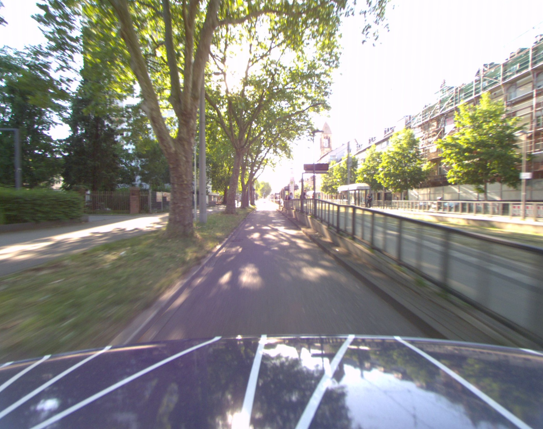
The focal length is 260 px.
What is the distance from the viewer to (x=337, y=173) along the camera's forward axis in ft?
242

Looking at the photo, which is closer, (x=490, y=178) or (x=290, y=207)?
(x=290, y=207)

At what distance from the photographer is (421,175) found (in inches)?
1654

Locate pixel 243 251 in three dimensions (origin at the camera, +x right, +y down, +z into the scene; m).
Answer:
(-0.98, 1.25, 8.85)

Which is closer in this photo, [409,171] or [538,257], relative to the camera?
[538,257]

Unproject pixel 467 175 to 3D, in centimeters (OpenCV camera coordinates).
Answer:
(2111, -431, 2855)

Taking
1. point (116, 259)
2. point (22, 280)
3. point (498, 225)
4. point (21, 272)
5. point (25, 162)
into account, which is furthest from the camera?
point (25, 162)

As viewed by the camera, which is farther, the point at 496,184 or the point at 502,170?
the point at 496,184

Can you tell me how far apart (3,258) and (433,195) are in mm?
46780

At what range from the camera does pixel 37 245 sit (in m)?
7.84

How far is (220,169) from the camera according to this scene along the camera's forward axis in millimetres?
55223

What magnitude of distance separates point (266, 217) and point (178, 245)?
1605 cm

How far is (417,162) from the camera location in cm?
4198

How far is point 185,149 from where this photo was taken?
7826mm

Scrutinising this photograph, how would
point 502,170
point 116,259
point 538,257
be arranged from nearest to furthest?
point 116,259
point 538,257
point 502,170

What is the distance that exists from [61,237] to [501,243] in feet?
51.3

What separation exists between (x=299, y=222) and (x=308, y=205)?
8.98ft

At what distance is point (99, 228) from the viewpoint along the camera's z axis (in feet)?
39.6

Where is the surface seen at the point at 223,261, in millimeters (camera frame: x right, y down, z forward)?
(-1408, 1347, 7510)

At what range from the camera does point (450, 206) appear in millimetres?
22189

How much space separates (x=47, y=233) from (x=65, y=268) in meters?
6.54

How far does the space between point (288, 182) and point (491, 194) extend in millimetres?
23123

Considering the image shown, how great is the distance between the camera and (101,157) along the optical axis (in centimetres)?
2166
